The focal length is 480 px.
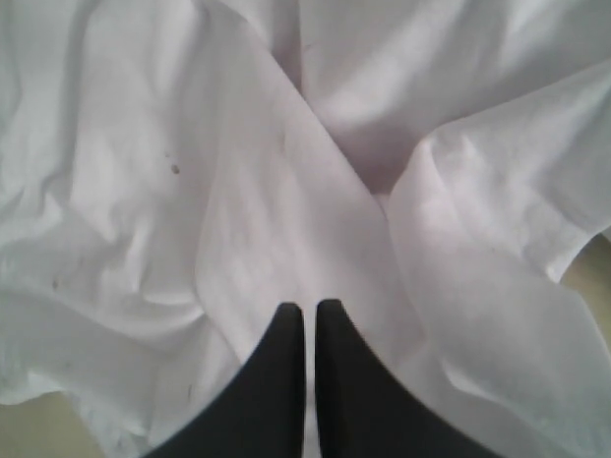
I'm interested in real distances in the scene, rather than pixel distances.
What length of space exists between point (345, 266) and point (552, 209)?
0.072 metres

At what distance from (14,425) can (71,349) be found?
0.366 feet

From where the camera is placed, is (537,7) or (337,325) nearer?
(337,325)

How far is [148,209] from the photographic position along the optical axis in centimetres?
25.2

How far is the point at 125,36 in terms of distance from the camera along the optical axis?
239 millimetres

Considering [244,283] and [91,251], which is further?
[91,251]

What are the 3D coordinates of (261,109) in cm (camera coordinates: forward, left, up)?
(18.6, 1.7, 4.6)

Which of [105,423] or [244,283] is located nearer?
[244,283]

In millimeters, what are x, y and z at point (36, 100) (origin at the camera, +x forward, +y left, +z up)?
(283, 157, 75)

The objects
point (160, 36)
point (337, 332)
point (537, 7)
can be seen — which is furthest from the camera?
point (160, 36)

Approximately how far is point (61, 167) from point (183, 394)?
0.477 ft

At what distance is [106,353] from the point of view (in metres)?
0.266

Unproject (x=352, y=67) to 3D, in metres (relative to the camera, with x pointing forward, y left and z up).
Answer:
(0.182, -0.018, 0.061)

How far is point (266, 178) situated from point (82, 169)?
0.427 feet

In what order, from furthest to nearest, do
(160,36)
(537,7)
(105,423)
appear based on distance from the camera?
(105,423)
(160,36)
(537,7)

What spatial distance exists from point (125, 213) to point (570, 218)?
207 mm

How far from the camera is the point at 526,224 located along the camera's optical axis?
0.545 ft

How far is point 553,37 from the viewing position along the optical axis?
0.168 metres

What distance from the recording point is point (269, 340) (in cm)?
9.7

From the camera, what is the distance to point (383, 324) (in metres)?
0.185

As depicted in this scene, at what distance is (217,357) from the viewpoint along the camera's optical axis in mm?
240

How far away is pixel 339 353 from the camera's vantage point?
3.59 inches

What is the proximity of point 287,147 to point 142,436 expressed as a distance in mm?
185
